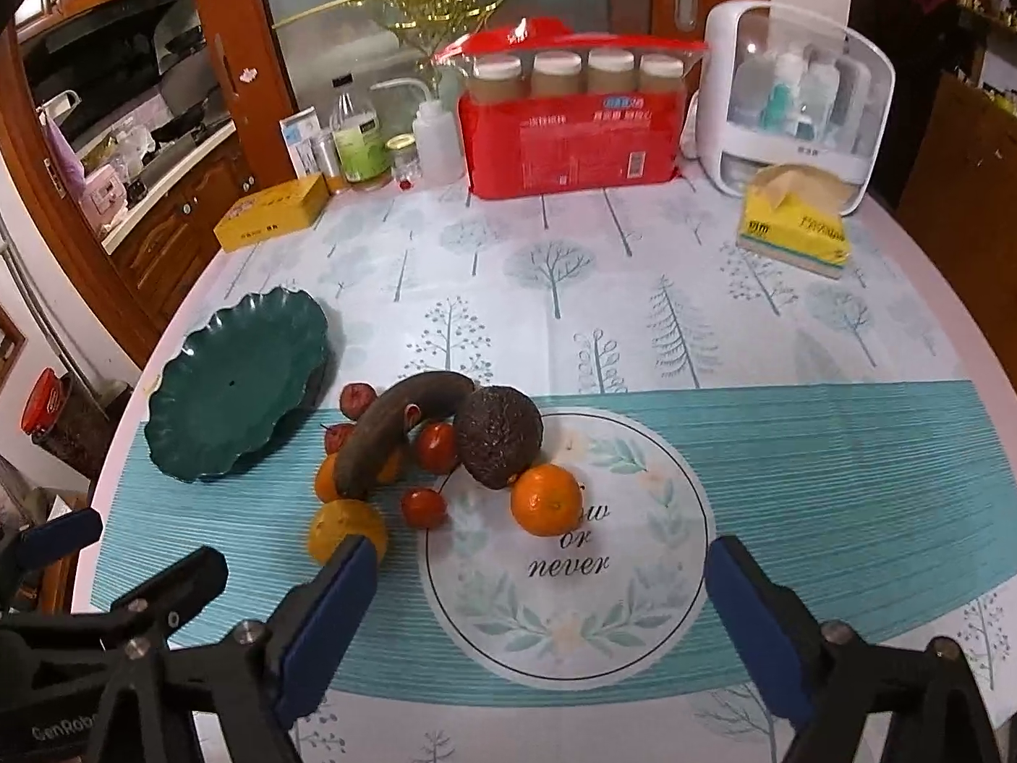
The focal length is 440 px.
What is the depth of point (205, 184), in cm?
114.4
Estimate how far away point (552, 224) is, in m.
0.489
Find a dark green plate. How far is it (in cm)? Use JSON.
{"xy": [236, 376], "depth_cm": 37.9}
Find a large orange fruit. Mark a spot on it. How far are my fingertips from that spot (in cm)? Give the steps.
Where the fingertips would meet: at (545, 538), depth ≈ 12.9 cm
Large orange fruit: at (545, 494), depth ≈ 26.4 cm
Ahead = object depth - fingertip depth = 26.4 - 12.9 = 13.5 cm
Right of the fingertips ≈ 0.1 cm
Down from the fingertips ≈ 1.0 cm
Total distance = √(ahead² + right² + down²) = √(13.5² + 0.1² + 1.0²) = 13.5 cm
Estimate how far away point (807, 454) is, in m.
0.307
